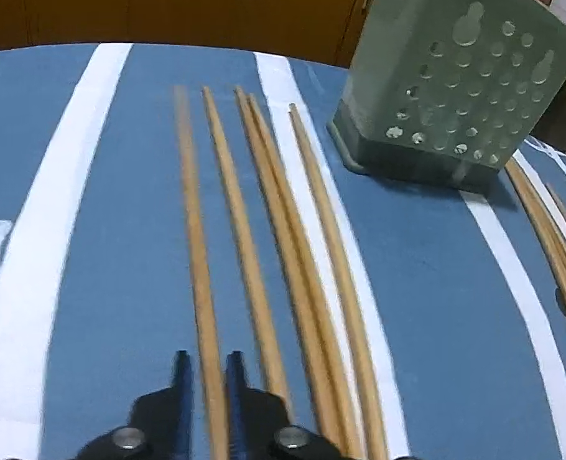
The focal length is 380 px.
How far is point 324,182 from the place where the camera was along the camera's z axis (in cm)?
21.1

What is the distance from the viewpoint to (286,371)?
132mm

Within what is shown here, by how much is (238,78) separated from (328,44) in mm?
1225

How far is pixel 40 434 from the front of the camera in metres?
0.090

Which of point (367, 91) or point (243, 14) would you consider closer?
point (367, 91)

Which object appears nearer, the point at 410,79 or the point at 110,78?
the point at 410,79

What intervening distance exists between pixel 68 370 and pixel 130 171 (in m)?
0.105

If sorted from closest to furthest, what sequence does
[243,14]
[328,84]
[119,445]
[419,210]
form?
[119,445]
[419,210]
[328,84]
[243,14]

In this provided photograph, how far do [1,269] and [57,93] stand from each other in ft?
0.477

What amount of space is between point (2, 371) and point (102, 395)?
3.9 centimetres

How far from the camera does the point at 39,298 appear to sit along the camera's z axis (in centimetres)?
12.2

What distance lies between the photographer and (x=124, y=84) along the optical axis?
0.766 feet

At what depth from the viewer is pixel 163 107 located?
0.223 metres

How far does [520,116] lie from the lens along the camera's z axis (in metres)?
0.208

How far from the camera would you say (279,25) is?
48.69 inches

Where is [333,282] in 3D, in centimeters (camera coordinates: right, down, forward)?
(2.2, 2.2, 16.6)

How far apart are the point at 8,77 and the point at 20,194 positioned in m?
0.144

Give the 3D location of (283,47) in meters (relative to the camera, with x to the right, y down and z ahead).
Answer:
(0.026, -0.676, 1.310)

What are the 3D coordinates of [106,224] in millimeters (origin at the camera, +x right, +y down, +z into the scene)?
(-76, -4, 153)

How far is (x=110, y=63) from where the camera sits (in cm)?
25.1

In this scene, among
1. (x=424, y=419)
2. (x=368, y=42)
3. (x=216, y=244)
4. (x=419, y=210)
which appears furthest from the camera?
(x=419, y=210)

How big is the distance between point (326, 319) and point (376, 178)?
113 millimetres

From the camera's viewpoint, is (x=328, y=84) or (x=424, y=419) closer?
(x=424, y=419)
